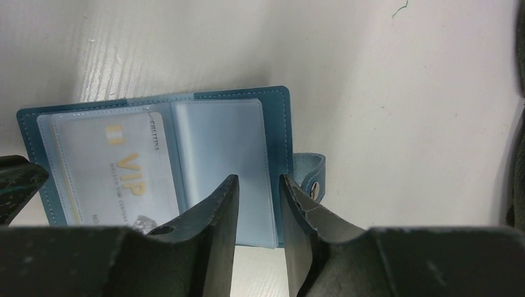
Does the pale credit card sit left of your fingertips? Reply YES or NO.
YES
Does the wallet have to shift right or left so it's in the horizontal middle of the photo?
Right
